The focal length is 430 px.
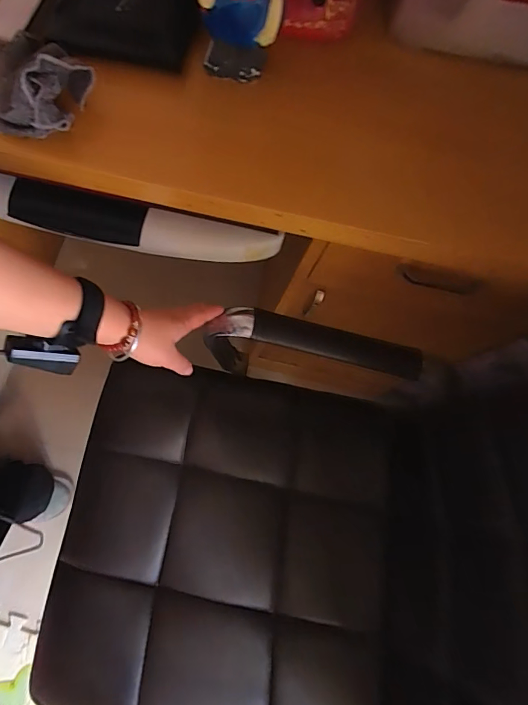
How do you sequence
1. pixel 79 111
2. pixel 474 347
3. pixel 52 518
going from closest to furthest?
pixel 79 111
pixel 474 347
pixel 52 518

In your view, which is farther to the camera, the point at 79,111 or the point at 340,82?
the point at 340,82

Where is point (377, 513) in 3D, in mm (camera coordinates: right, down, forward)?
(158, 227, 696)

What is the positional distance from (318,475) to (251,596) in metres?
0.195

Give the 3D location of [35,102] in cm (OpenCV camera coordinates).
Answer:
(-24.1, -26.5, 39.3)

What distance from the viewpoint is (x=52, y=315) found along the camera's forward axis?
351 mm

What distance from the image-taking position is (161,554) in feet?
2.155

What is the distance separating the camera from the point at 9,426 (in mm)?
1085

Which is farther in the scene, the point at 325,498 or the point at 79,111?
the point at 325,498

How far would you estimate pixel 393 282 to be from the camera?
64.4 centimetres

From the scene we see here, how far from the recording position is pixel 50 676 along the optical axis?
605 mm

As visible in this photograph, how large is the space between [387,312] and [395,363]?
0.566 ft

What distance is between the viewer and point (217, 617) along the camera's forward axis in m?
0.647

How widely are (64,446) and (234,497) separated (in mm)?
641

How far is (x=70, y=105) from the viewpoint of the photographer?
441mm

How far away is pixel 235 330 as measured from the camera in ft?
1.806

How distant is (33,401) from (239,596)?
0.762 meters

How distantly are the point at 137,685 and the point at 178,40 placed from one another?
32.37 inches

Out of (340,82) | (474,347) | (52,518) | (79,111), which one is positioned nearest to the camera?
(79,111)

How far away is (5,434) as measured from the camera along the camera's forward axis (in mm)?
1081

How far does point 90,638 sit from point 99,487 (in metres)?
0.190

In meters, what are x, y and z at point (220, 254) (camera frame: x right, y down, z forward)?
(-0.061, -0.134, 0.555)
